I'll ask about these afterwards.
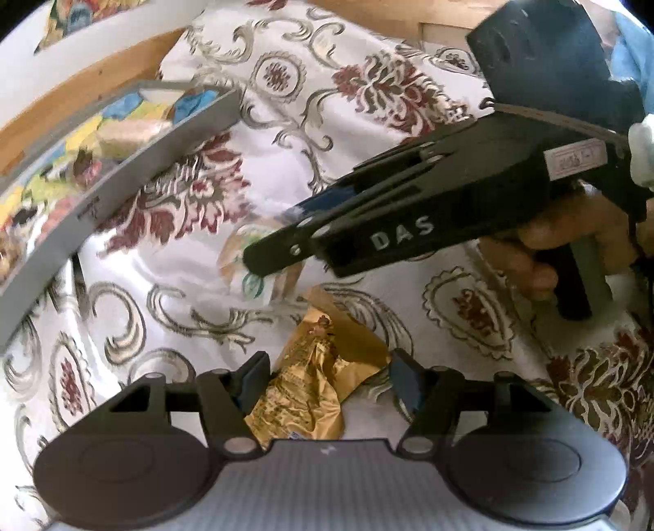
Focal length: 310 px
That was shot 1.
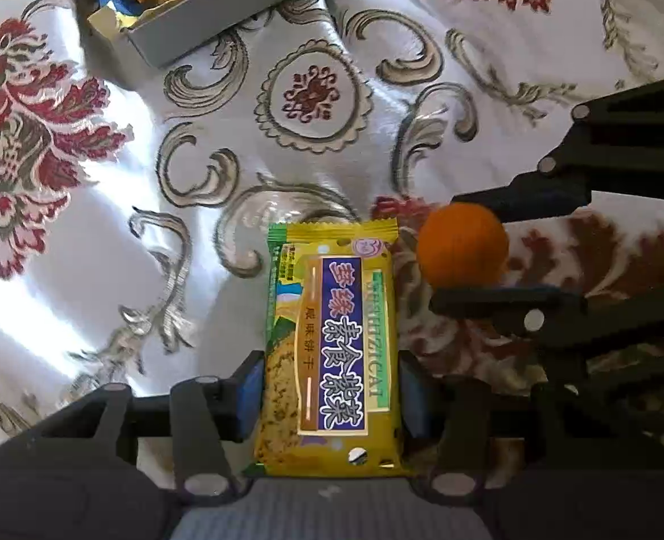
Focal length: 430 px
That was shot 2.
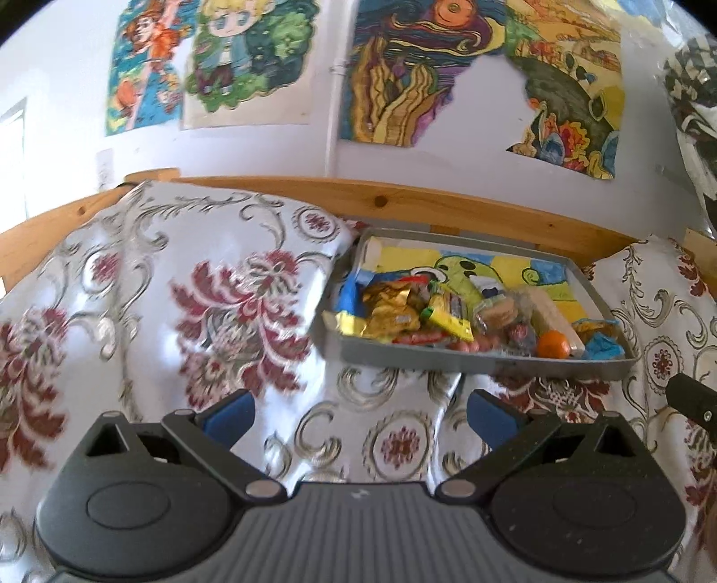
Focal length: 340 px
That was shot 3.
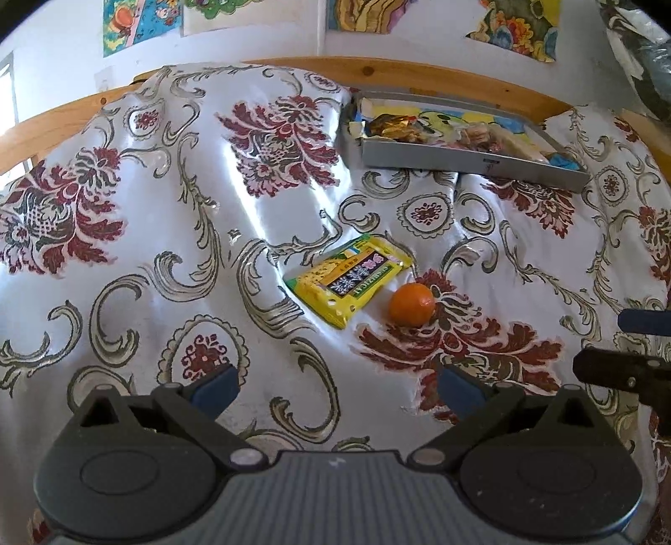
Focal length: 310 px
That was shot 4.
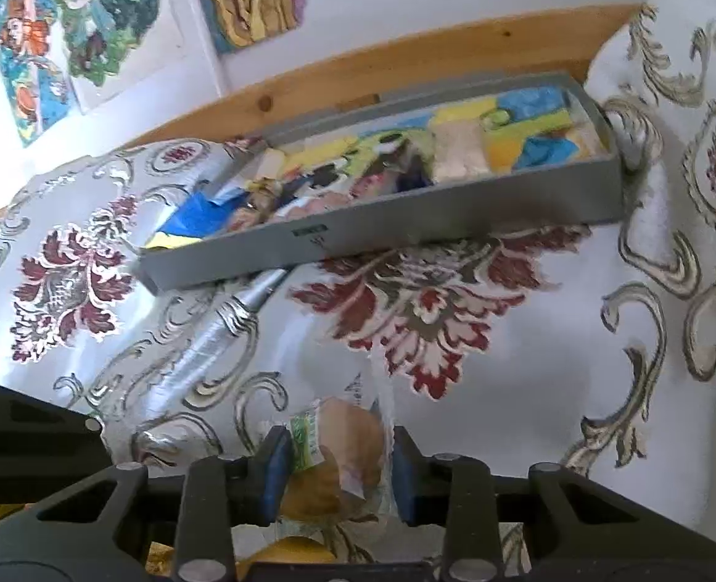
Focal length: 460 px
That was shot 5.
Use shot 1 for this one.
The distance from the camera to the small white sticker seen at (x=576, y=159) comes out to 74 millimetres.
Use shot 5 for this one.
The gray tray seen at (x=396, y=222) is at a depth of 260 millimetres.
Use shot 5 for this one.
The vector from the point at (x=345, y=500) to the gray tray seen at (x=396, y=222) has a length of 171 millimetres.
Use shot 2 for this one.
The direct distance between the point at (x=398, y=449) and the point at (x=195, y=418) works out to 76 millimetres.
